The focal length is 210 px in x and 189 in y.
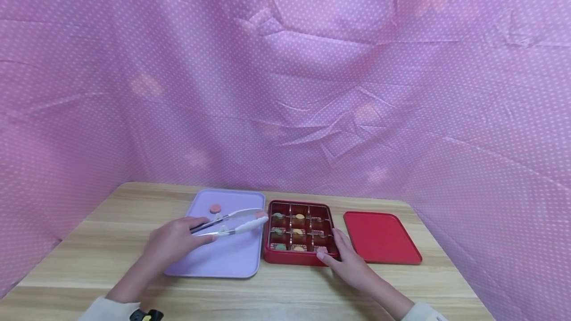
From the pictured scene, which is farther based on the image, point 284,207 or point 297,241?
point 284,207

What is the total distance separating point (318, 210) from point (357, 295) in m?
0.267

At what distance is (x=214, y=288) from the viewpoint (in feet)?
1.504

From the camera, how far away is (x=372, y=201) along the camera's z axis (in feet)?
2.597

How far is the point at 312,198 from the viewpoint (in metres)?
0.761

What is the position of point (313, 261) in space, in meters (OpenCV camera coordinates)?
(0.058, 0.273, 0.525)

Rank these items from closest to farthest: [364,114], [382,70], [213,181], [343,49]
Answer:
[343,49] → [382,70] → [364,114] → [213,181]

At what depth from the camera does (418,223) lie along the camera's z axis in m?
0.701

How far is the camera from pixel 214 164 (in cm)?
68.9

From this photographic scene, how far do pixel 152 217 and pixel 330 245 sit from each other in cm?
49.1

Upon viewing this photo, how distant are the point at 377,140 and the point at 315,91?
0.883 feet

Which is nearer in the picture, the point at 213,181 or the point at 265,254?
the point at 265,254

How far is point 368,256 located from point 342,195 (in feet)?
0.867

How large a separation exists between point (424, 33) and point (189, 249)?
2.447ft

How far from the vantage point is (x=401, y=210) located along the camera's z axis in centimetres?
75.3

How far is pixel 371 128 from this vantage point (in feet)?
2.135

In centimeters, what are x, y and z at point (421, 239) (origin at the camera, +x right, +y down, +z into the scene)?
(39.6, 26.2, 64.3)

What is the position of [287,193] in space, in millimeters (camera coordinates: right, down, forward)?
(-8, 131, 768)

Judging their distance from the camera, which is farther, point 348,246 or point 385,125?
point 385,125

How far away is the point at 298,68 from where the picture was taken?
1.725ft

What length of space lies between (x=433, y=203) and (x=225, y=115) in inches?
28.97

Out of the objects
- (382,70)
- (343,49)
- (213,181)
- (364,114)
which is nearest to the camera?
(343,49)

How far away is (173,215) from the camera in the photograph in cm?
60.9
